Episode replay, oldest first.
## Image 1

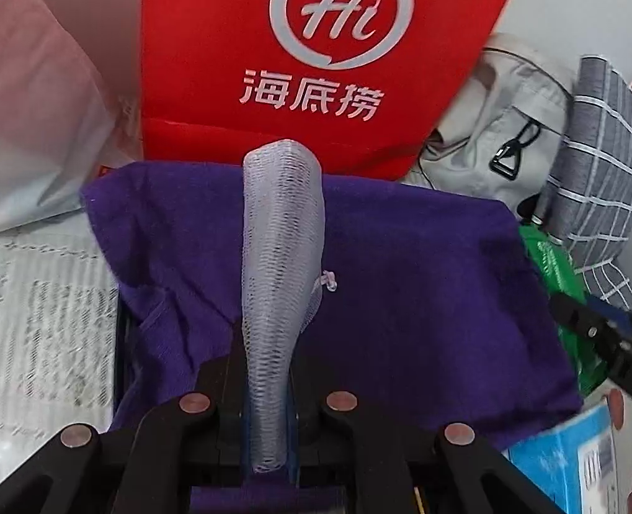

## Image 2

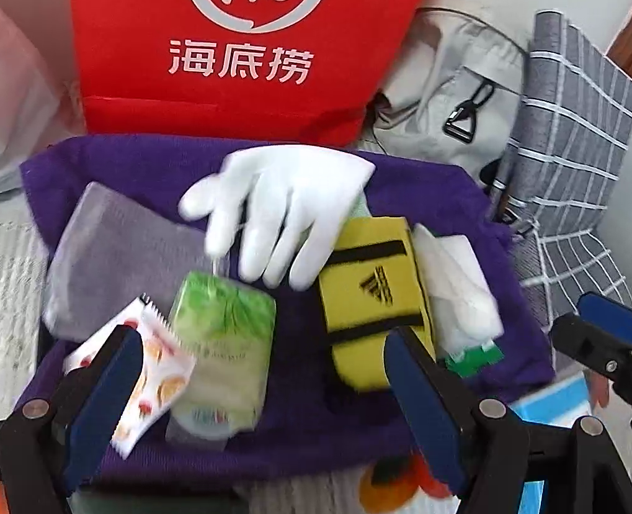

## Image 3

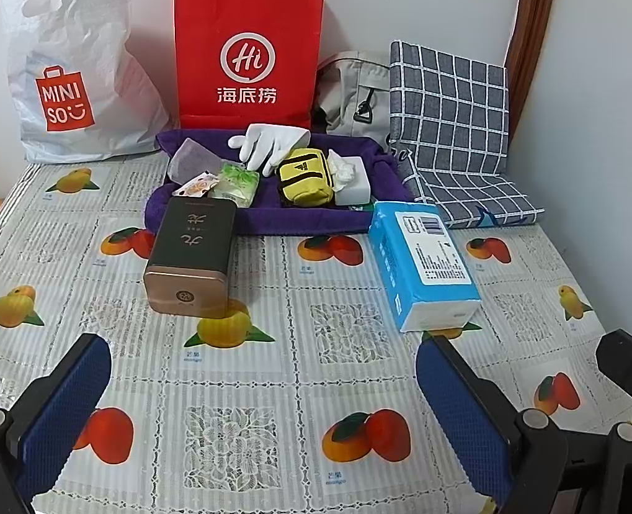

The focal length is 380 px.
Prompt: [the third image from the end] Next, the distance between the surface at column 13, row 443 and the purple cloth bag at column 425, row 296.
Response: 30.0 centimeters

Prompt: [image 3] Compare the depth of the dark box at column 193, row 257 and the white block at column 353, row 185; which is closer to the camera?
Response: the dark box

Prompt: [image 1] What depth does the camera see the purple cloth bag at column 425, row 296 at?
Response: 29.1 centimeters

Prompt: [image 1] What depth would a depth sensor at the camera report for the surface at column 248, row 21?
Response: 18.0 centimeters

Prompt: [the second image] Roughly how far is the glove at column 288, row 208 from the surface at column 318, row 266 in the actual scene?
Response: 4.0 centimeters

